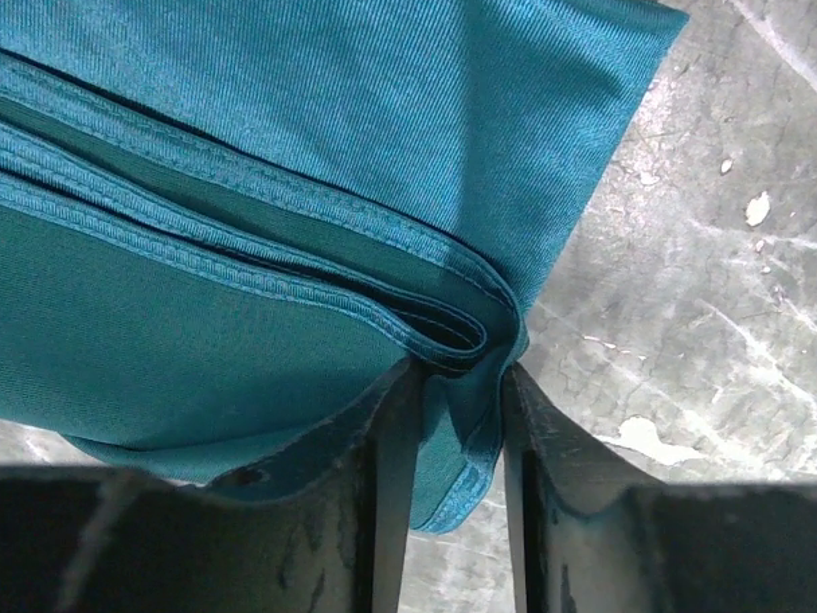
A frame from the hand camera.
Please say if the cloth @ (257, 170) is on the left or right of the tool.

left

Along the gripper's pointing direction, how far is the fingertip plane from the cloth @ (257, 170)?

approx. 20 millimeters

